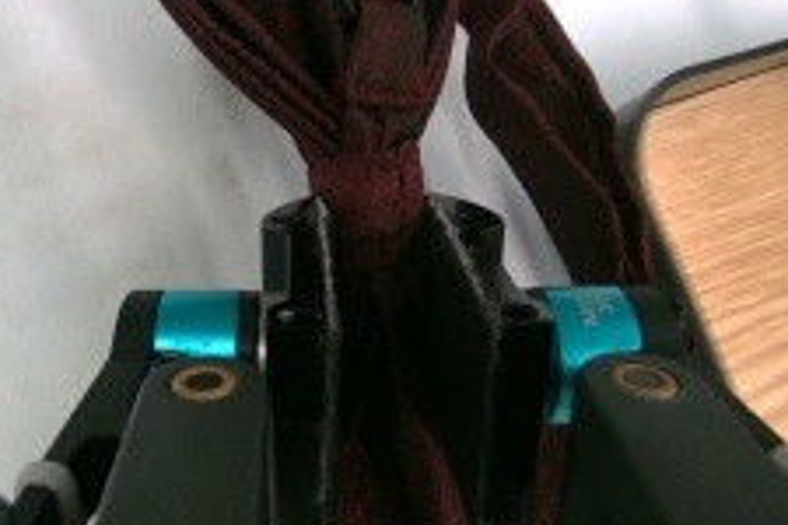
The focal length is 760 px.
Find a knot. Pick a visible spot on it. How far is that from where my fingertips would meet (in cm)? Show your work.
Where the fingertips would meet: at (358, 277), depth ~ 11.2 cm
Knot: at (365, 183), depth ~ 10.0 cm
Ahead = object depth - fingertip depth = 10.0 - 11.2 = -1.2 cm
Right of the fingertips ~ 0.0 cm
Down from the fingertips ~ -1.3 cm
Distance = sqrt(ahead**2 + right**2 + down**2) = sqrt((-1.2)**2 + 0.0**2 + (-1.3)**2) = 1.8 cm
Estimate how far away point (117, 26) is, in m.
0.140
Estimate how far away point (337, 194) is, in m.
0.101
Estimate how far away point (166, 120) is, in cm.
13.8
